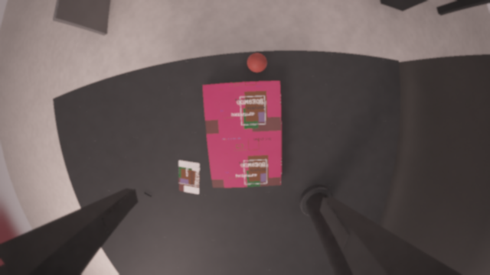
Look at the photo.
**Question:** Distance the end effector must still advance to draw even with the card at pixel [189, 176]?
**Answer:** 12.8 inches

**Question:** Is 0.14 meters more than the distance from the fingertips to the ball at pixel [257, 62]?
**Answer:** Nope

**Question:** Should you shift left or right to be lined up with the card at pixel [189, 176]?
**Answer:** Left

